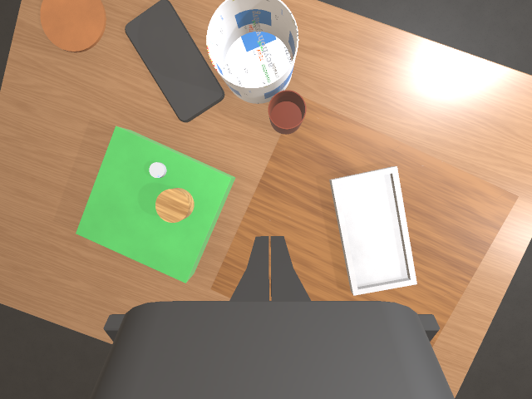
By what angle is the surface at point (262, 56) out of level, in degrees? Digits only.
0
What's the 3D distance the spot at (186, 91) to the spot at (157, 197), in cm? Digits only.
15
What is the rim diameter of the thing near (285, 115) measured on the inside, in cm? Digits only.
4
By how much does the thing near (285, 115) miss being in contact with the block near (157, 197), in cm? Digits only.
9
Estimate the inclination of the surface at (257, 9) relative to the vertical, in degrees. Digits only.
2
